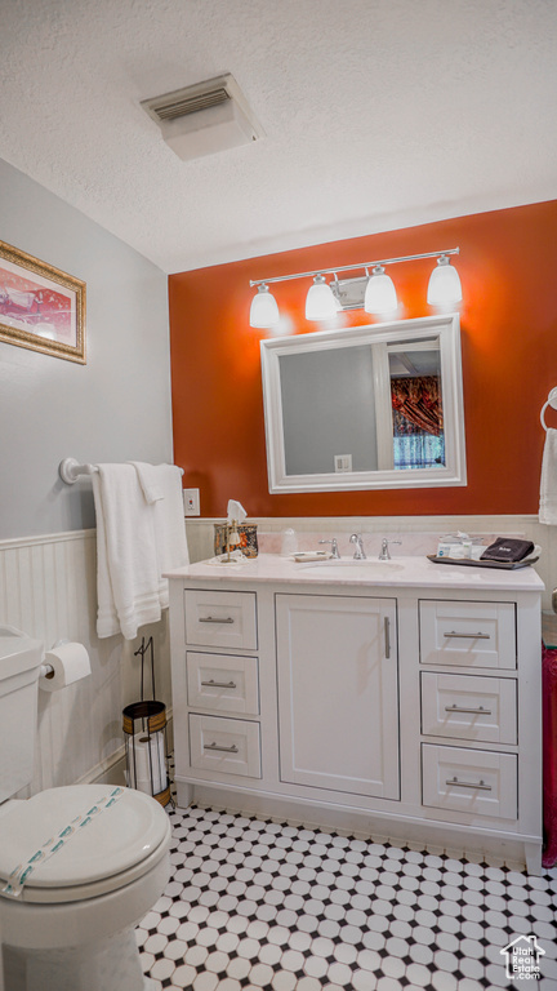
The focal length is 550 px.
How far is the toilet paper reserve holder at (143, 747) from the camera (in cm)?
209.0
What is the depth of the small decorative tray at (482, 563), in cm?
194.4
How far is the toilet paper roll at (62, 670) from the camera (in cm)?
174.3
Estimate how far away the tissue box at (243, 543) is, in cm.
243.2
